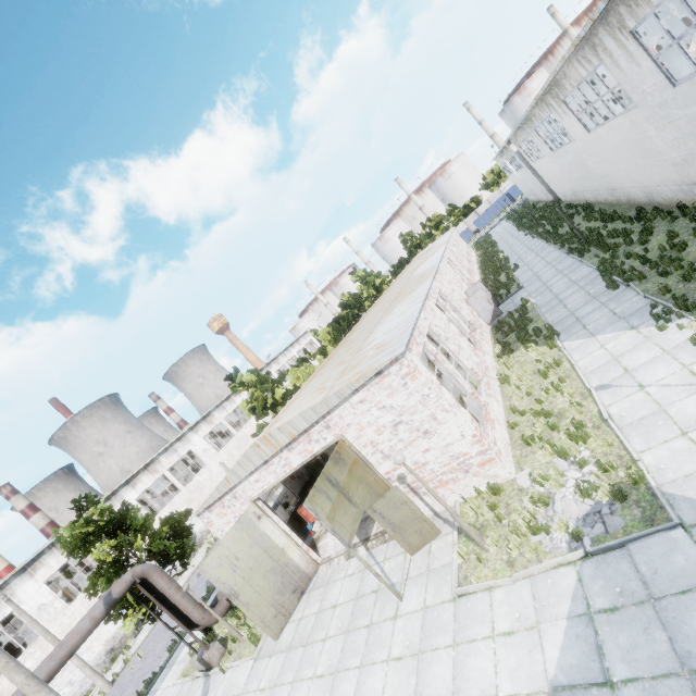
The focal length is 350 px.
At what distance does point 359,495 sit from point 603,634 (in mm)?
6204

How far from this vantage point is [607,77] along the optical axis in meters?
28.7

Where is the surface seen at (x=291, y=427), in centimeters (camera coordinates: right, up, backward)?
(-187, -267, -1162)

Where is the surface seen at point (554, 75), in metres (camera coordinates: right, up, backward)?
(8.76, 11.58, -14.79)

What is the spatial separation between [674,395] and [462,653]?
299 inches

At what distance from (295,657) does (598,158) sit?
85.7 feet

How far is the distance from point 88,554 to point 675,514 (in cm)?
2204

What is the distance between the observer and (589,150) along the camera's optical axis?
18.8 meters

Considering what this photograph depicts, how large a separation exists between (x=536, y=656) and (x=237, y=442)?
141 ft

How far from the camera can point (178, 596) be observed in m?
15.0

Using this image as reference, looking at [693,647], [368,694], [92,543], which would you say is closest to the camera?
[693,647]

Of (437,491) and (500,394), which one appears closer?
(437,491)

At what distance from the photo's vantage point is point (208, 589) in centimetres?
2202

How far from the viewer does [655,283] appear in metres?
12.4

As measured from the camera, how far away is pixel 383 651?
881 cm

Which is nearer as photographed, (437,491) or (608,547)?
(608,547)

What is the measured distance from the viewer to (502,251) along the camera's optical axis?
36.2 m

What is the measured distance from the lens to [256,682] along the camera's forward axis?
11680 mm

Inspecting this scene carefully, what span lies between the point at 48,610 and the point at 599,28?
44159 millimetres

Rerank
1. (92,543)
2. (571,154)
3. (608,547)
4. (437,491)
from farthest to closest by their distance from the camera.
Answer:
(571,154) > (92,543) > (437,491) > (608,547)

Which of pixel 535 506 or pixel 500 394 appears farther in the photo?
pixel 500 394

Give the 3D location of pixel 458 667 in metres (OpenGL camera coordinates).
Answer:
(2.26, -6.55, -7.14)

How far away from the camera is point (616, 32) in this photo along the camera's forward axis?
34.6 ft
